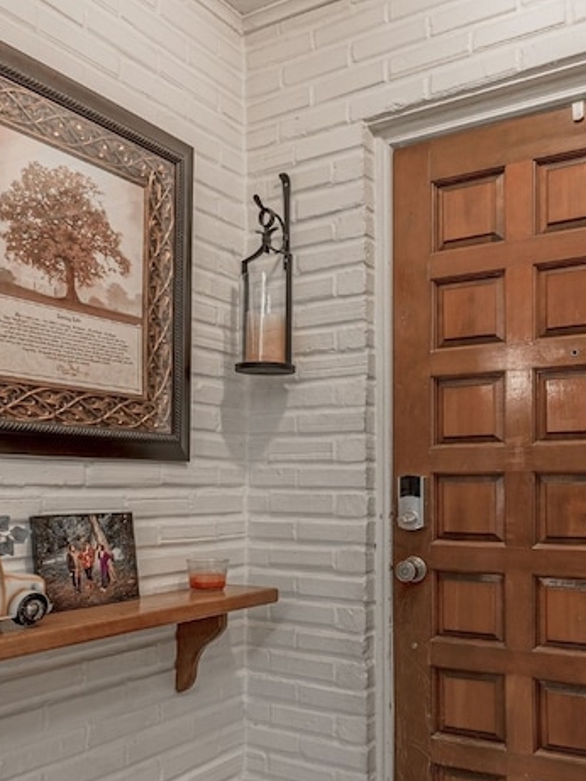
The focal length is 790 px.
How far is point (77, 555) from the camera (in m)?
1.820
